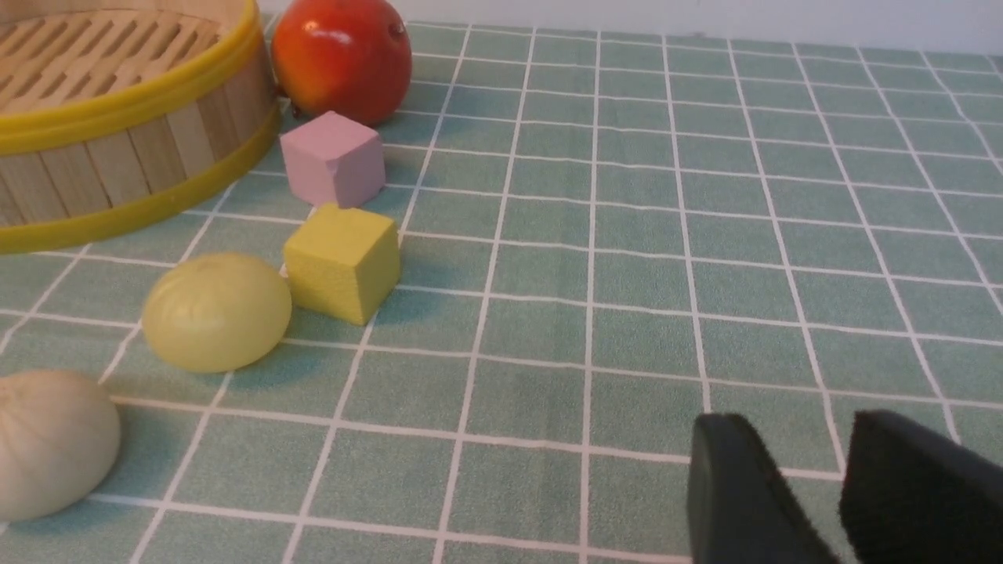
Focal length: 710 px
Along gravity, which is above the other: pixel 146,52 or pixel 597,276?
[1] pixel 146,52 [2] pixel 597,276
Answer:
1
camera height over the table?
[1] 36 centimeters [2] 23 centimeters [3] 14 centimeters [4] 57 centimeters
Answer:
2
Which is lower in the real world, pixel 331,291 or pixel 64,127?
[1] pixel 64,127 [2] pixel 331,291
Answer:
2
